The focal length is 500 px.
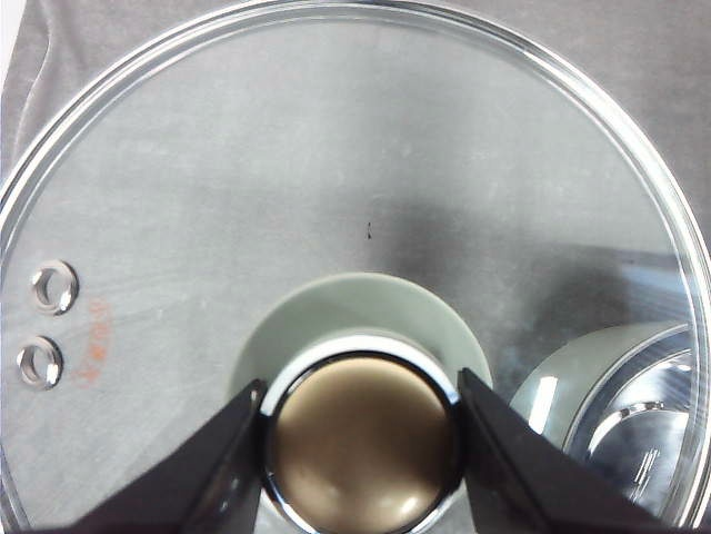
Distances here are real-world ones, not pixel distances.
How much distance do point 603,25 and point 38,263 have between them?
577 millimetres

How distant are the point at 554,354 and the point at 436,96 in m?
0.261

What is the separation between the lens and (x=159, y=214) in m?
0.454

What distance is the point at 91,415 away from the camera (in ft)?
1.356

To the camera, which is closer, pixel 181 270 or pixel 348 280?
pixel 348 280

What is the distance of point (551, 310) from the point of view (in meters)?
0.439

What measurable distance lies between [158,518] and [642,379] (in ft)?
0.968

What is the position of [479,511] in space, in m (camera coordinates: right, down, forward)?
(0.020, 0.045, 0.093)

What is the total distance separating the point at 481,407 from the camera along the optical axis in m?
0.092

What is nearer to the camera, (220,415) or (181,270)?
(220,415)

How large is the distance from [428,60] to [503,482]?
0.479 metres

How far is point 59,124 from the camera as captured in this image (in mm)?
181

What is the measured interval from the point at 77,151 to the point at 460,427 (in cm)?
48.9

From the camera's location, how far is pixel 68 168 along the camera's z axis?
18.22 inches

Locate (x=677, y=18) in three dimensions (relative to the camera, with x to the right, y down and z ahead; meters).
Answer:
(0.309, -0.250, 0.508)

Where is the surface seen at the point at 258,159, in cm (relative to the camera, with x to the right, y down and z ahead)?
(-10.3, -9.9, 46.8)

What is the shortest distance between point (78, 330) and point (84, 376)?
39 millimetres

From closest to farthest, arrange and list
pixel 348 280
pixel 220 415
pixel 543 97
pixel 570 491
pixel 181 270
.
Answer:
pixel 570 491
pixel 220 415
pixel 348 280
pixel 181 270
pixel 543 97

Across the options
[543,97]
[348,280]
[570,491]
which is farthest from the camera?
[543,97]

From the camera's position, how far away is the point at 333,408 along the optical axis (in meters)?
0.095

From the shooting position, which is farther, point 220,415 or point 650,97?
point 650,97

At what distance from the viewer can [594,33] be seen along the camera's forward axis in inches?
19.79

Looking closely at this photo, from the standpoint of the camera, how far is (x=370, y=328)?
4.12 inches
